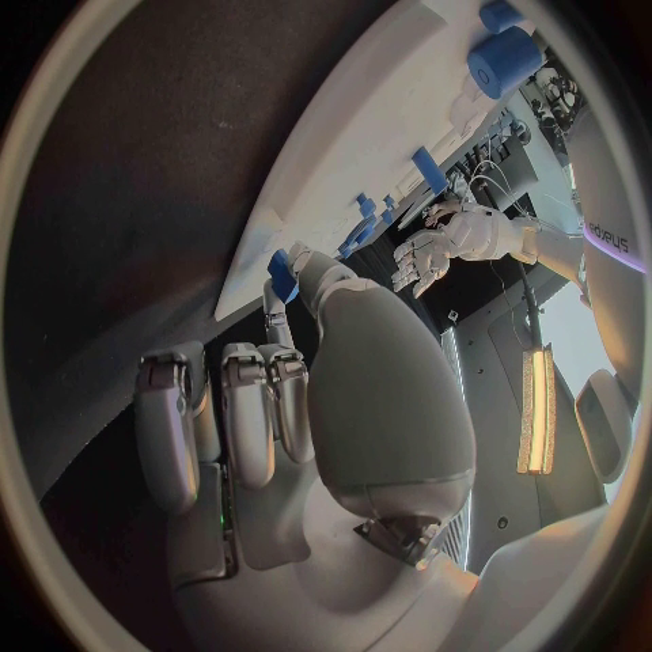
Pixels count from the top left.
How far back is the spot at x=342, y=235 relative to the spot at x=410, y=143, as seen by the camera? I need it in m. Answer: Depth difference is 0.158 m.
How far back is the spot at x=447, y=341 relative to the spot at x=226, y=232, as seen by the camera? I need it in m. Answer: Depth difference is 2.342 m.
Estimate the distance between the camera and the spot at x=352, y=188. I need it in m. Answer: I'd estimate 0.110 m.
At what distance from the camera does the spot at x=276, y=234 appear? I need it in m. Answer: Maybe 0.121 m.
